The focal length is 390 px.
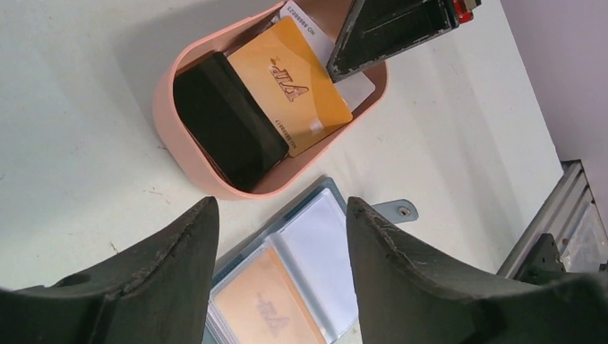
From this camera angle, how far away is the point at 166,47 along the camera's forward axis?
246 millimetres

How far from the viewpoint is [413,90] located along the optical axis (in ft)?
1.34

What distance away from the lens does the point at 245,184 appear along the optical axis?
0.25m

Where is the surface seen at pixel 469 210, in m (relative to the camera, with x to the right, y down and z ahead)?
(0.185, 0.043, 0.441)

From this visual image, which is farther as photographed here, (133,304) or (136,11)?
(136,11)

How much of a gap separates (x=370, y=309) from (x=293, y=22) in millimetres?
205

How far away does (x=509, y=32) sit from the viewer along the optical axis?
1.920 feet

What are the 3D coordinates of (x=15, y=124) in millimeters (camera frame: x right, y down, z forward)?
(-149, -24, 190)

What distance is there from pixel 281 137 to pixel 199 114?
64 millimetres

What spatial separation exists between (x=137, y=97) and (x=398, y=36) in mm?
172

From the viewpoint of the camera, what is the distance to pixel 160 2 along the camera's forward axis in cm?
24.8

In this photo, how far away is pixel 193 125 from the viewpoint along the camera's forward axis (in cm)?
23.7

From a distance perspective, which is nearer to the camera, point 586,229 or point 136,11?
point 136,11

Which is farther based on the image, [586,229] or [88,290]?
[586,229]

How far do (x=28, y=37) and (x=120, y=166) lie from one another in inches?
3.33

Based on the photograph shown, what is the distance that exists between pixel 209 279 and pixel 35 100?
0.494ft

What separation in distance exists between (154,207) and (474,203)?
35.9 cm

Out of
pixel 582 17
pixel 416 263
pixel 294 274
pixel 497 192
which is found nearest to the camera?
pixel 416 263

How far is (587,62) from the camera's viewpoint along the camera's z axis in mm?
603

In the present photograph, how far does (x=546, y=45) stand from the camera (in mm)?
627

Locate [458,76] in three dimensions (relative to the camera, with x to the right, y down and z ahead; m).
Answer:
(0.186, -0.116, 0.471)

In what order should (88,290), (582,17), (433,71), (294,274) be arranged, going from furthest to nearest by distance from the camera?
(582,17)
(433,71)
(294,274)
(88,290)

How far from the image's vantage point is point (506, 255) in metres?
0.48
